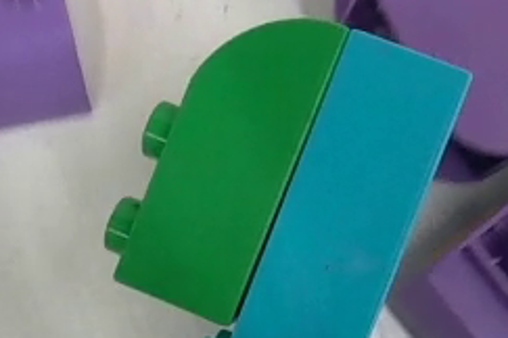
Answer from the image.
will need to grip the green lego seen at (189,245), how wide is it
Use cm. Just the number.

2.3

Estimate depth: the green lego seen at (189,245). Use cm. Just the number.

12.3

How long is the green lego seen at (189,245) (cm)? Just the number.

4.3

